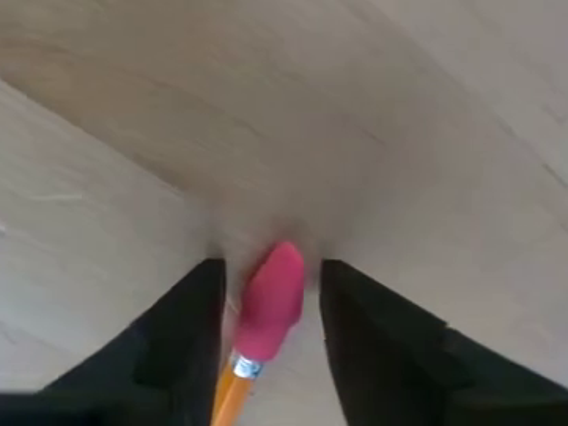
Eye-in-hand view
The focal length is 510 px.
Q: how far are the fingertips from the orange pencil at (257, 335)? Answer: It measures 1.2 centimetres.
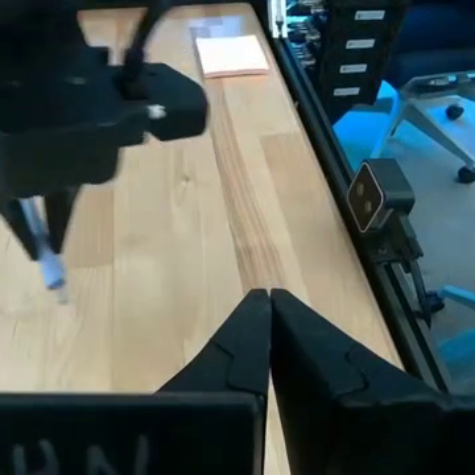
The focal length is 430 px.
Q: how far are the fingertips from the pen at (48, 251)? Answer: It measures 17.6 centimetres.
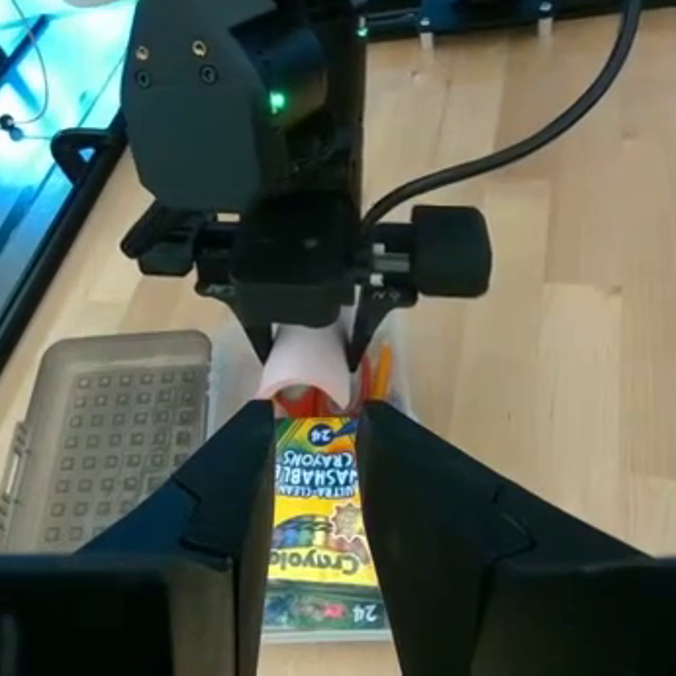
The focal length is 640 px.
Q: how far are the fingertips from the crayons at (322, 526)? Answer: It measures 24.3 centimetres.
